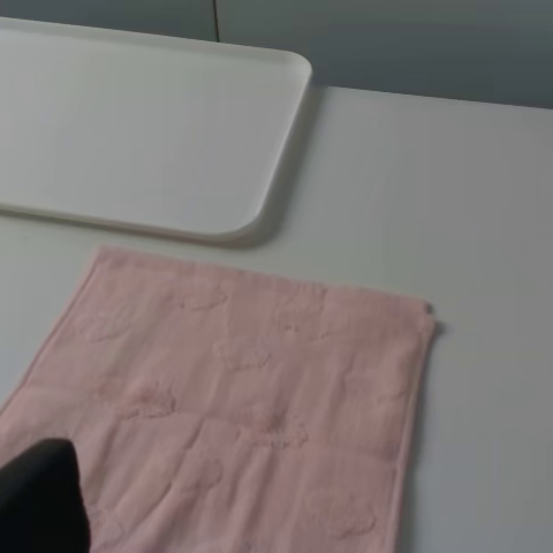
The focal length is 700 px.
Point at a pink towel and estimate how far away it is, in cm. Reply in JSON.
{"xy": [237, 403], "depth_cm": 41.5}
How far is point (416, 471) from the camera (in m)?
0.396
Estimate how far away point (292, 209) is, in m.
0.527
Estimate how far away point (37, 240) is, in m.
0.496
